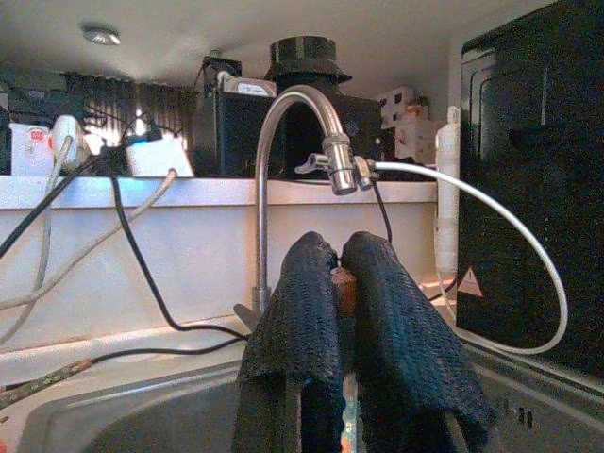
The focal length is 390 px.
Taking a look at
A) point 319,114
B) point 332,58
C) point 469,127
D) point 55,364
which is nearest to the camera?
point 319,114

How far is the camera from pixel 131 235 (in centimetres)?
40.1

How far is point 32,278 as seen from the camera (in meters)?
0.417

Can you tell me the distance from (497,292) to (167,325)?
460 millimetres

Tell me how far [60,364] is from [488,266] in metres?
0.569

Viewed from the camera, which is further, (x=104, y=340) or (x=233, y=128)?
(x=233, y=128)

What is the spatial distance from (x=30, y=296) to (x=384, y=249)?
1.407ft

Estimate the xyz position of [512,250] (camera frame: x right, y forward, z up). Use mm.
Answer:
(280, 509, -31)

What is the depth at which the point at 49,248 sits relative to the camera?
0.425 metres

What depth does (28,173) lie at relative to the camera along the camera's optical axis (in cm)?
45.1

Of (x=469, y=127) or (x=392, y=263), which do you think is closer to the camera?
(x=392, y=263)

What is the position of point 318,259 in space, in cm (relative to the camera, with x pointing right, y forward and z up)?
(0.3, 8.2, -0.7)

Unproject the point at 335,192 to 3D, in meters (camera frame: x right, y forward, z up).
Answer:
(0.028, 0.356, 0.033)

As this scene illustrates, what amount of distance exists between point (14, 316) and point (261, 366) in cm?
48.3

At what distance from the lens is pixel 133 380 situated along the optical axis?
1.451ft

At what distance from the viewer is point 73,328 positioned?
455 mm

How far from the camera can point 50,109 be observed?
45.9 centimetres

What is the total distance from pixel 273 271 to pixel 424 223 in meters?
0.318

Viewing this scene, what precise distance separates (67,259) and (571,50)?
63.5 centimetres

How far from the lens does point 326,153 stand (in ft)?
1.159

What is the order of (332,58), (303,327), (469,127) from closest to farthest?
(303,327) < (469,127) < (332,58)

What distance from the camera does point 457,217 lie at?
1.942 ft

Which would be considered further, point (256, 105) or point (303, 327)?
point (256, 105)
